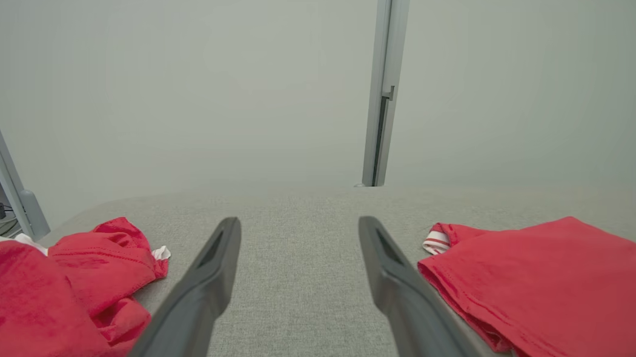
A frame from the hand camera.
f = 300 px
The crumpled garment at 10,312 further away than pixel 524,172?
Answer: no
